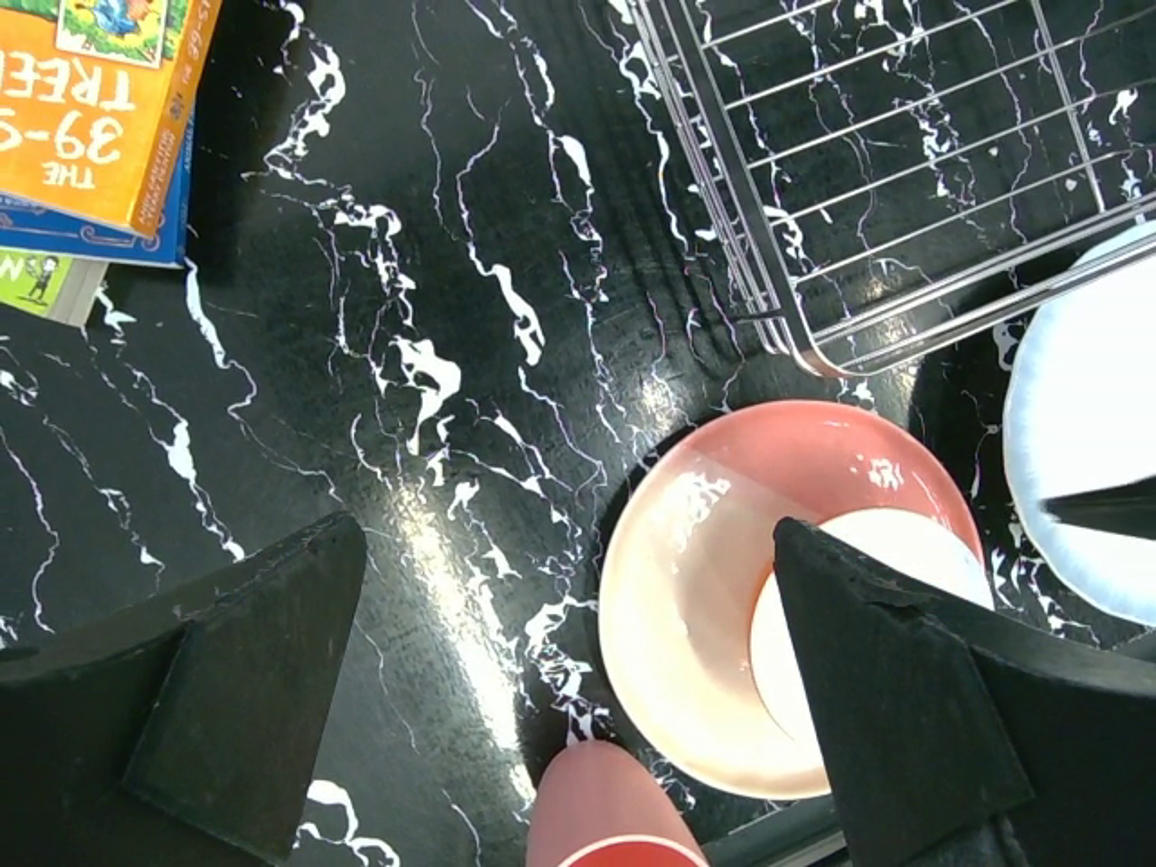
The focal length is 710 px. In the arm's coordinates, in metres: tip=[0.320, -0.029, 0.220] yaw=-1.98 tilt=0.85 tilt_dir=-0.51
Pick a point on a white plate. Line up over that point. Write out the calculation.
White plate: at (1077, 410)
Going straight down, the gripper lands at: (529, 470)
Gap right in the picture ~ 0.282 m
Gap up in the picture ~ 0.033 m
Picture right, in the arm's axes = (cos(yaw), sin(yaw)) = (cos(-1.98), sin(-1.98)) = (-0.398, -0.917)
Picture up, in the arm's axes = (-sin(yaw), cos(yaw)) = (0.917, -0.398)
Move = gap right * picture right + gap up * picture up = 0.282 * (-0.398, -0.917) + 0.033 * (0.917, -0.398) = (-0.082, -0.272) m
New position = tip + move = (0.320, -0.029) + (-0.082, -0.272) = (0.238, -0.301) m
Length of the move = sqrt((-0.082)**2 + (-0.272)**2) = 0.284 m
Lined up before moving (within 0.02 m)? 0.284 >= 0.02, so no
